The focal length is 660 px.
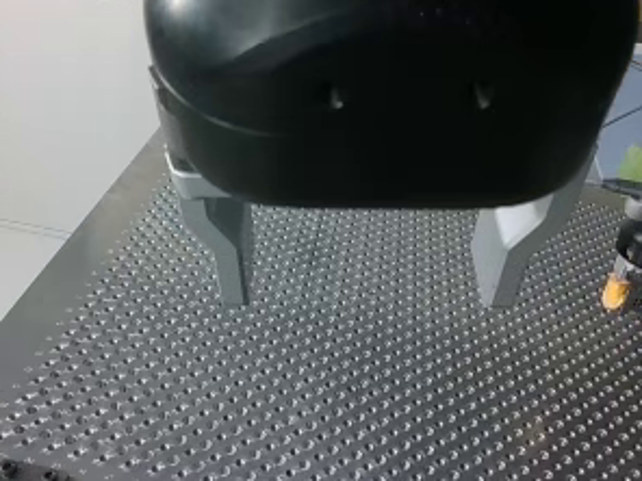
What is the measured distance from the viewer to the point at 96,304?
24.90 inches

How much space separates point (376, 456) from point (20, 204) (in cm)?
156.6

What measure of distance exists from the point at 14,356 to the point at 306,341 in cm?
25.9

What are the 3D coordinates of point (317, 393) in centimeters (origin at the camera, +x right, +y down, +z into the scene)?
(-0.3, 13.6, 58.3)

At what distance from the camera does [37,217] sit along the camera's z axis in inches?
71.85

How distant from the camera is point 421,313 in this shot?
0.70 metres

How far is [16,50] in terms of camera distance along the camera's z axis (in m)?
1.56

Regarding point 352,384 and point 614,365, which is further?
point 614,365

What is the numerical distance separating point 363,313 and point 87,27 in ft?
3.74

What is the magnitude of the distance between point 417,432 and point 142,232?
37.7 cm

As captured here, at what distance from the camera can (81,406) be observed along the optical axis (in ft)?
1.74

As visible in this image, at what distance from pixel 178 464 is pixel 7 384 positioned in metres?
0.16

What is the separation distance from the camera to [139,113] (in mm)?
1604

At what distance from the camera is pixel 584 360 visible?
0.68 meters

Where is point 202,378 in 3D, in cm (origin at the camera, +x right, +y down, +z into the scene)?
(-10.4, 12.1, 57.6)

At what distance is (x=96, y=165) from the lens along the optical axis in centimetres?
170.7

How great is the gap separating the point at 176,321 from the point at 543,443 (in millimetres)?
352

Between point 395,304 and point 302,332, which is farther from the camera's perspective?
point 395,304

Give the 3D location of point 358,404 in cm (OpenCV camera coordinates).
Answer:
(3.4, 14.5, 57.9)

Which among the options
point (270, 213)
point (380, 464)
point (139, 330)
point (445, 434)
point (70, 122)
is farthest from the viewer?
point (70, 122)

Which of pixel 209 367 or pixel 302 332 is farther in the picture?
pixel 302 332

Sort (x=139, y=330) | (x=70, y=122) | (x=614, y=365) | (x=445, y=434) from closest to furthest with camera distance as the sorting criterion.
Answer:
(x=445, y=434) → (x=139, y=330) → (x=614, y=365) → (x=70, y=122)

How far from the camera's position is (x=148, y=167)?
861mm
